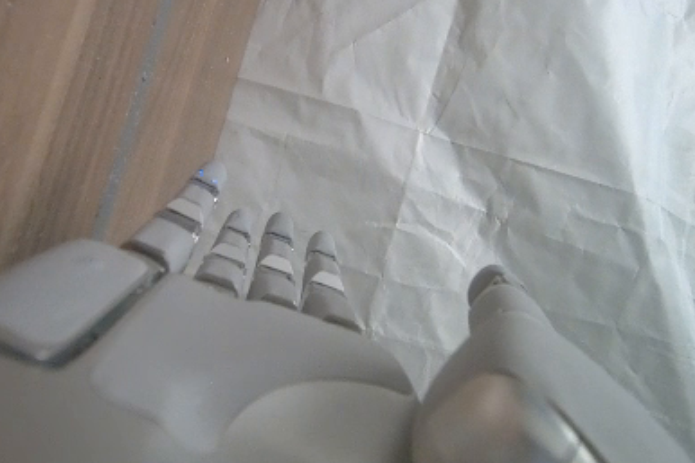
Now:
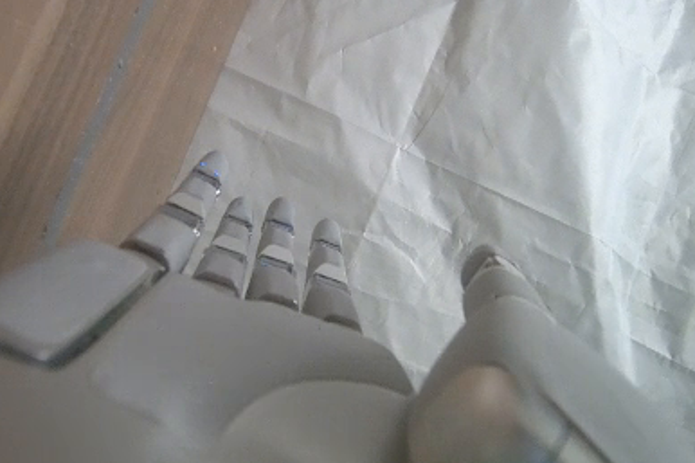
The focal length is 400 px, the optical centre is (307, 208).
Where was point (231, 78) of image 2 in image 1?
[246, 88]
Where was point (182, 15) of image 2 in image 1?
[196, 26]
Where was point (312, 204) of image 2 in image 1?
[340, 200]
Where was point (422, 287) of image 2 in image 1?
[462, 271]
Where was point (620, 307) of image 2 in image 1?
[677, 266]
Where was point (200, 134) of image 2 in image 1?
[222, 146]
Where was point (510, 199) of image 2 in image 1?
[544, 168]
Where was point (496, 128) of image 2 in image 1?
[520, 98]
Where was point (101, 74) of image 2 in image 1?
[127, 88]
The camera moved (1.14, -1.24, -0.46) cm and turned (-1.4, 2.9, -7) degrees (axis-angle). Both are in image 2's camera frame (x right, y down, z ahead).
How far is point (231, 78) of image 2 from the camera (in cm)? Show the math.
In image 1: (246, 88)
Lens distortion: small, but non-square pixels can throw off triangulation
Estimated depth ≈ 51.1 cm
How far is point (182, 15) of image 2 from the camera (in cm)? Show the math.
In image 1: (196, 26)
Lens distortion: small, but non-square pixels can throw off triangulation
Estimated depth ≈ 32.0 cm
